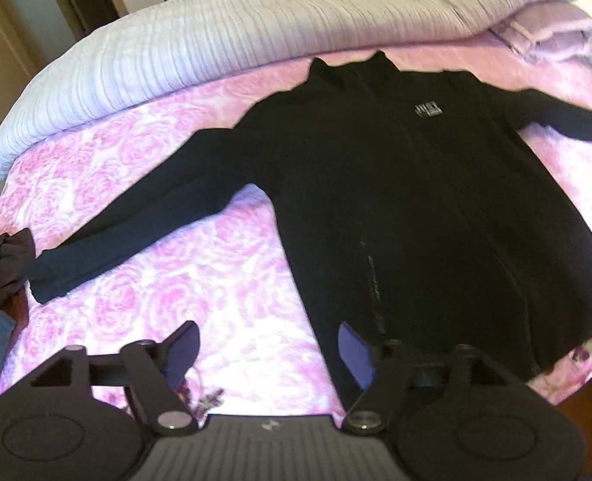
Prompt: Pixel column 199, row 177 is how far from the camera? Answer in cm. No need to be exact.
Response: 47 cm

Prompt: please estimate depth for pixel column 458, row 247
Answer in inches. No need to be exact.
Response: 15 in

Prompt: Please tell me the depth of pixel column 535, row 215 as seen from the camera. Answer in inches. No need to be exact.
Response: 15 in

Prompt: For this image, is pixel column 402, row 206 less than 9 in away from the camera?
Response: no

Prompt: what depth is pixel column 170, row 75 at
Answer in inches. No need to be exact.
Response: 24 in

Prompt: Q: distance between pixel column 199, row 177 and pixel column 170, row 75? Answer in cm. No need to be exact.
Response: 34 cm

